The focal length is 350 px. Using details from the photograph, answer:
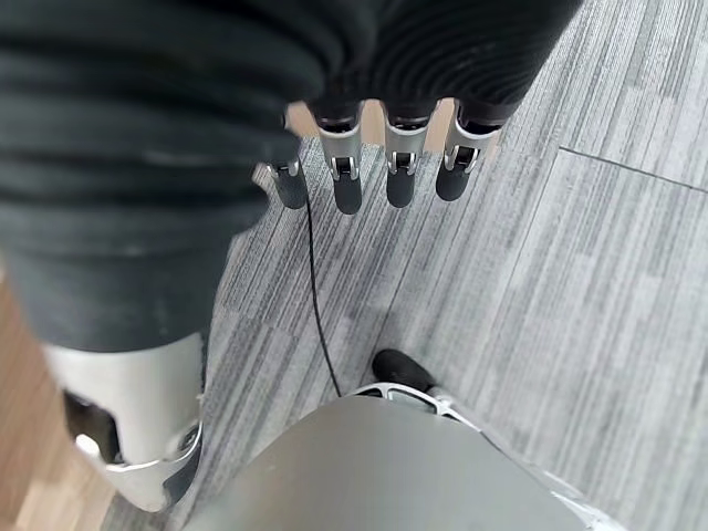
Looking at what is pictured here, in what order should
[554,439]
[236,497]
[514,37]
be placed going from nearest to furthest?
[514,37]
[236,497]
[554,439]

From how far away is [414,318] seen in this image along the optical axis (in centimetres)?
57.6

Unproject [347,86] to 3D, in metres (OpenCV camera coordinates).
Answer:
(0.002, -0.042, 0.075)

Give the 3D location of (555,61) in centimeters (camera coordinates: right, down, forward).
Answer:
(38.1, -38.7, 60.8)

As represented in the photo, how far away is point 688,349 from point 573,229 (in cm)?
23.7

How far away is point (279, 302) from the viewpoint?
0.62 metres

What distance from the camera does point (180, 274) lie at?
62 mm

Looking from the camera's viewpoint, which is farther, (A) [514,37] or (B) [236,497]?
(B) [236,497]

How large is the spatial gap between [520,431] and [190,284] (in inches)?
23.41

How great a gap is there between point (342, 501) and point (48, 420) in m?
0.69

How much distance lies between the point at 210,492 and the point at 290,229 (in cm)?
46.9

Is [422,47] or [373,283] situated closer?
[422,47]

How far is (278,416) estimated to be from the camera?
58.7 centimetres

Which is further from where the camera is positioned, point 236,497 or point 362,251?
point 362,251

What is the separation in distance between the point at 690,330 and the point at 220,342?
745 millimetres

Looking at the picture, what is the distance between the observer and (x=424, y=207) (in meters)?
0.60

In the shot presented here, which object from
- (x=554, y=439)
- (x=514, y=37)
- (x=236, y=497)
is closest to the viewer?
(x=514, y=37)

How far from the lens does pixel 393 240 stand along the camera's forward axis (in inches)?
23.74

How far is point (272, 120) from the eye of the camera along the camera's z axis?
0.198 feet

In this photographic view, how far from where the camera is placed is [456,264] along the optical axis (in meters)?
0.58

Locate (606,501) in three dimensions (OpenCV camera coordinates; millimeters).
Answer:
(383, 313, 492)

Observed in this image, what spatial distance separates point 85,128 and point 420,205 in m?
0.60

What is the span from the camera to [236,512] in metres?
0.14
